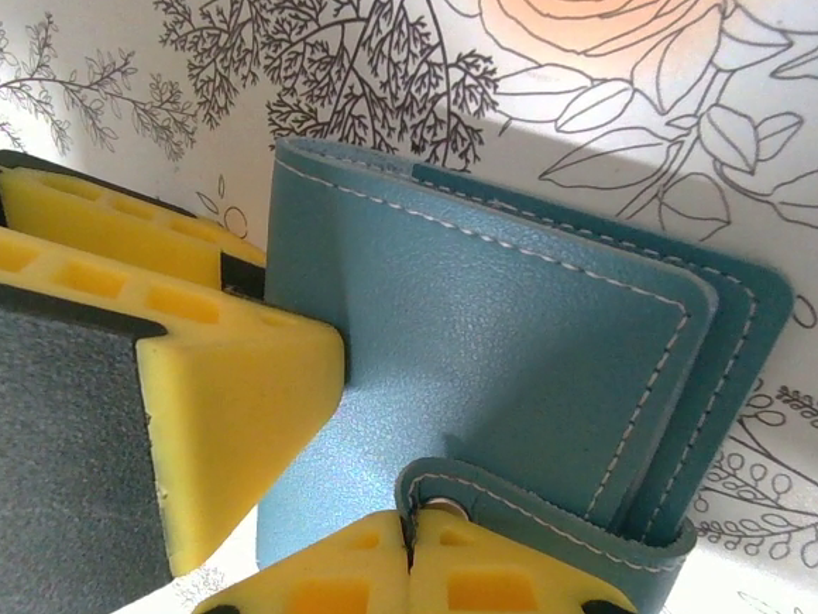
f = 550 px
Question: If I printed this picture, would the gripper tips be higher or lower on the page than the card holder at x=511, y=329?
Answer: In the picture, the gripper tips appear lower than the card holder at x=511, y=329.

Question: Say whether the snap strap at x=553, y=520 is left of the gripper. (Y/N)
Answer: N

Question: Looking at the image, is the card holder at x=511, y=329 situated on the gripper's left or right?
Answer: Right, I think.

